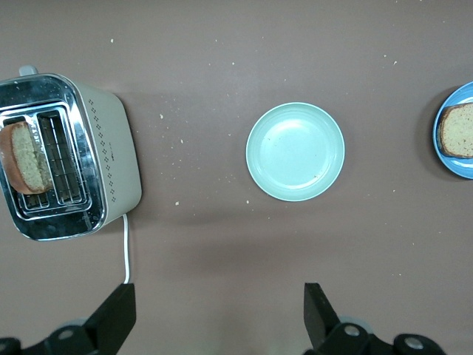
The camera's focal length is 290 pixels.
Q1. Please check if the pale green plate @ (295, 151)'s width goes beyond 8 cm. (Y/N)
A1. Y

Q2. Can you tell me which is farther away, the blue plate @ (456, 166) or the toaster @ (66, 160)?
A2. the blue plate

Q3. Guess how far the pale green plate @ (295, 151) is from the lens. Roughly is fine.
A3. 59 cm

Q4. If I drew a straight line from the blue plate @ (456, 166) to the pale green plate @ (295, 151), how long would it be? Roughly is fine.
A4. 33 cm

